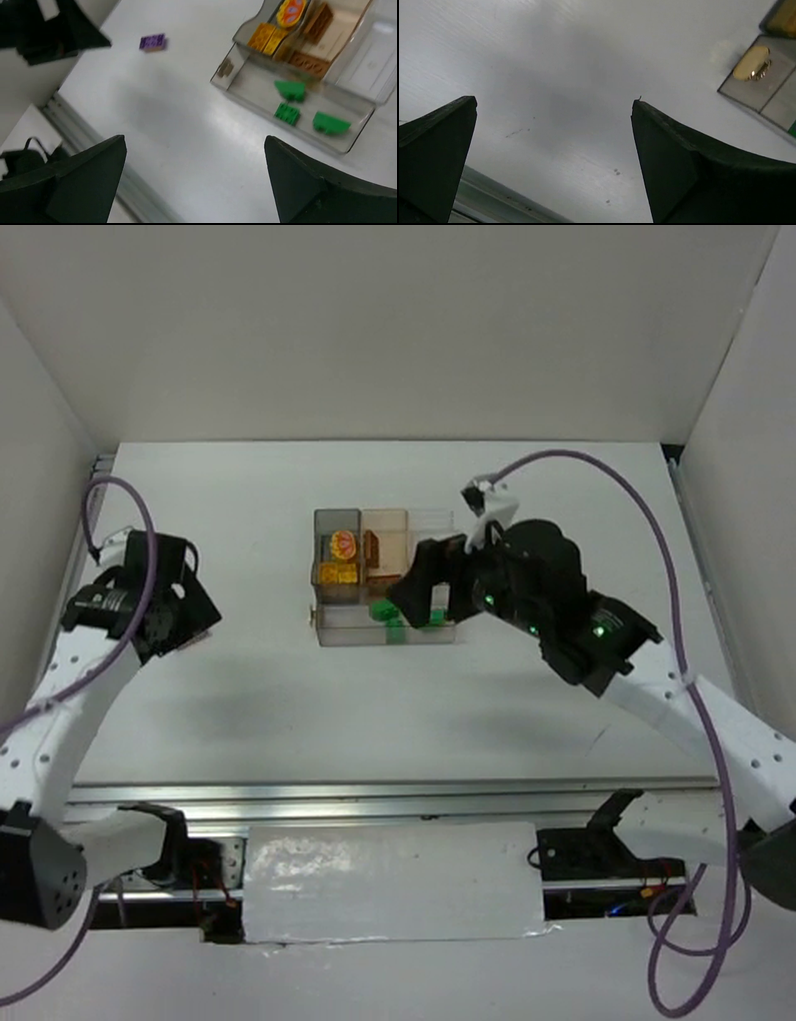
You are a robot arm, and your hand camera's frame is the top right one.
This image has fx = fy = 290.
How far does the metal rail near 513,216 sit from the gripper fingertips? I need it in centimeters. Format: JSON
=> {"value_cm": 25.9}
